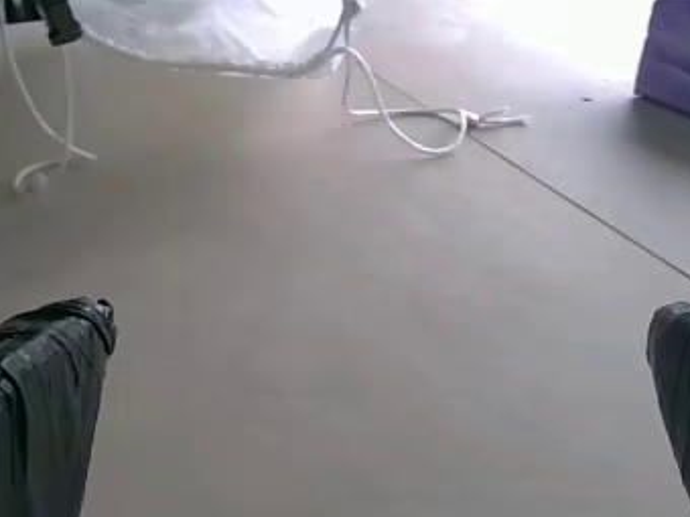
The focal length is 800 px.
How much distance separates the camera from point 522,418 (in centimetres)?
25.0

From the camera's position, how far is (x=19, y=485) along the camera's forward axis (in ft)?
0.23

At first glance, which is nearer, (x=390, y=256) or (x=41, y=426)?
(x=41, y=426)

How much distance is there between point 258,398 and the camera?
0.834 ft

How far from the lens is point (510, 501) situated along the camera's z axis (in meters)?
0.22

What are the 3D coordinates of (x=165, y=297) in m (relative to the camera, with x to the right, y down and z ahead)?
(-0.068, 0.015, 0.299)

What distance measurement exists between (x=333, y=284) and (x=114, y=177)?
137 mm

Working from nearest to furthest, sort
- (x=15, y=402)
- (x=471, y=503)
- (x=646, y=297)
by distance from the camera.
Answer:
(x=15, y=402) → (x=471, y=503) → (x=646, y=297)

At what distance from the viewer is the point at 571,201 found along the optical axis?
0.37 meters

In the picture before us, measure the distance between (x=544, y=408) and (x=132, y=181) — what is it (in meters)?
0.22

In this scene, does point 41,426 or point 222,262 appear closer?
point 41,426

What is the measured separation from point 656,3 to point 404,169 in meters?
0.18

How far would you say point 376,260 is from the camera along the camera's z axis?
12.80 inches

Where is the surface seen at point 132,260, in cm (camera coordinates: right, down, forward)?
(-8.6, 0.1, 31.9)

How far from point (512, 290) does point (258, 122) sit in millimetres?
193

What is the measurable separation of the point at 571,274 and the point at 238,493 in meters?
0.17

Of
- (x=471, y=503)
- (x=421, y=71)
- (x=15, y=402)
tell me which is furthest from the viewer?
(x=421, y=71)

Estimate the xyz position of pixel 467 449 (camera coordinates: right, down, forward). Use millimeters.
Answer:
(36, 57, 239)

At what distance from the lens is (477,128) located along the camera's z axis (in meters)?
0.44

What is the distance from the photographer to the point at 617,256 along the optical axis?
33.3 cm

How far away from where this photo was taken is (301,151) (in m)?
0.41

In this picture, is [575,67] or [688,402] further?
[575,67]
